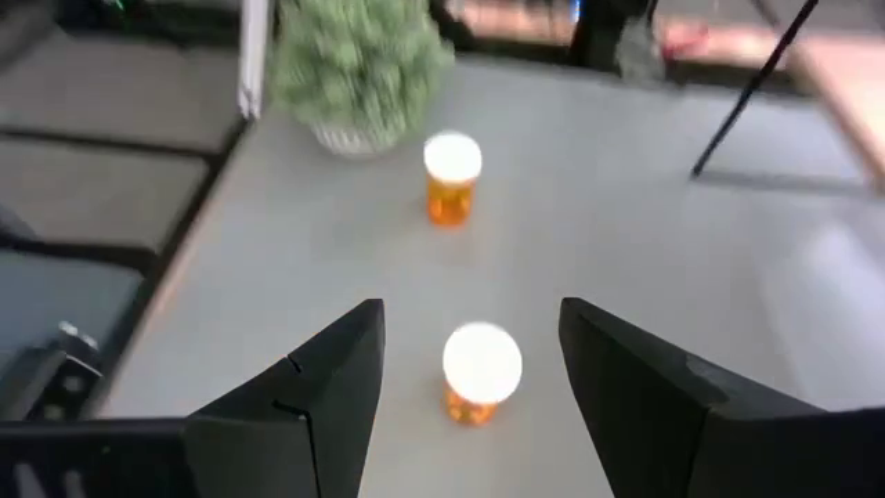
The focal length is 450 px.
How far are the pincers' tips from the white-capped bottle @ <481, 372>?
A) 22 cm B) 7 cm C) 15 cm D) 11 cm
C
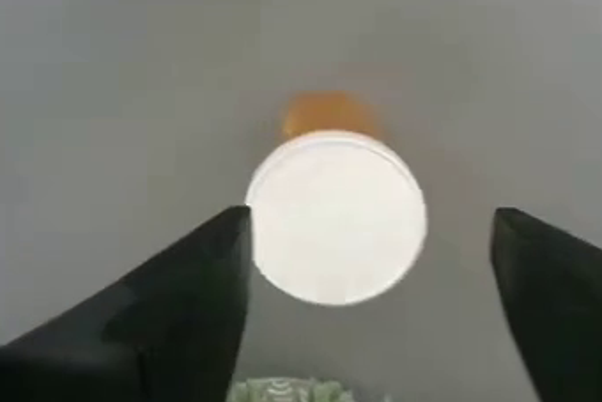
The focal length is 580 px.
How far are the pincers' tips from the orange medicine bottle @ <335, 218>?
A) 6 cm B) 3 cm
B
